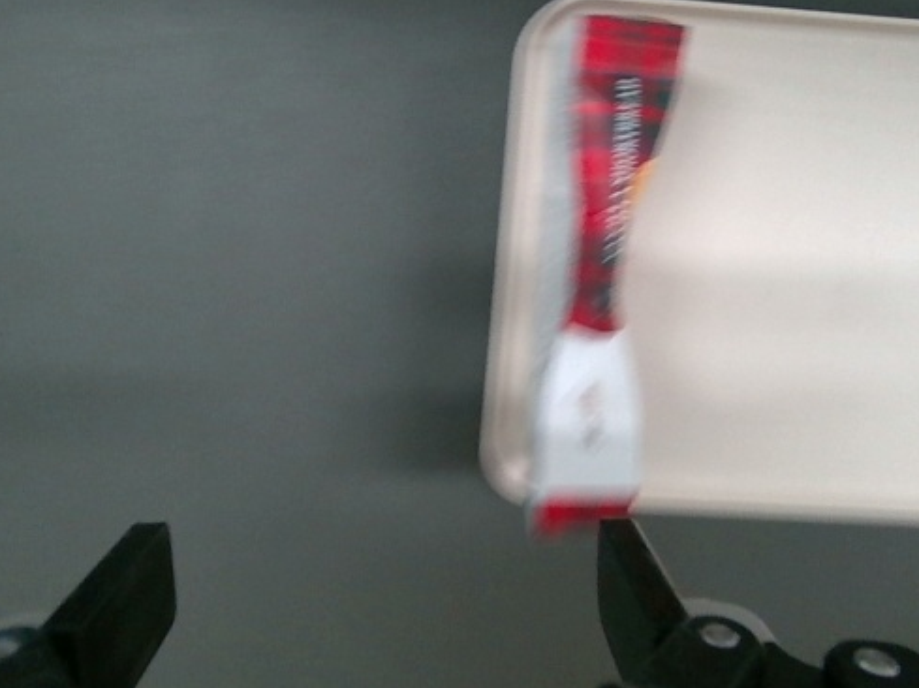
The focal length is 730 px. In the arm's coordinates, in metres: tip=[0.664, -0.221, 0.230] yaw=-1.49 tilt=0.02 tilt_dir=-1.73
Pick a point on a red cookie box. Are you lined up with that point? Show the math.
Red cookie box: pixel (606, 207)
Where the gripper would land: (400, 318)
Error right in the image ≈ 0.097 m
Error up in the image ≈ 0.060 m
Image right, in the arm's axes = (cos(yaw), sin(yaw)) = (cos(-1.49), sin(-1.49)) = (0.081, -0.997)
Image up, in the arm's axes = (-sin(yaw), cos(yaw)) = (0.997, 0.081)
Move = error right * image right + error up * image up = 0.097 * (0.081, -0.997) + 0.060 * (0.997, 0.081) = (0.068, -0.092) m
Target = tip + move = (0.664, -0.221) + (0.068, -0.092) = (0.732, -0.313) m
Distance to move = sqrt(0.068^2 + (-0.092)^2) = 0.114 m
Lined up (within 0.02 m)? 0.114 >= 0.02, so no
